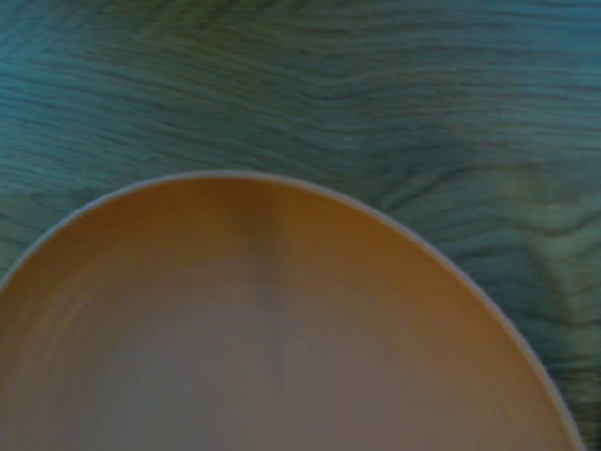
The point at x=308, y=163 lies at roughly 6.9 in from the camera.
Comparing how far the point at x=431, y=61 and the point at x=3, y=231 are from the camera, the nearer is the point at x=431, y=61.
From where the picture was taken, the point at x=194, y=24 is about 7.5 in away.
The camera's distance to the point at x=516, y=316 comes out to 6.1 in.
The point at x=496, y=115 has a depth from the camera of 6.3 in.
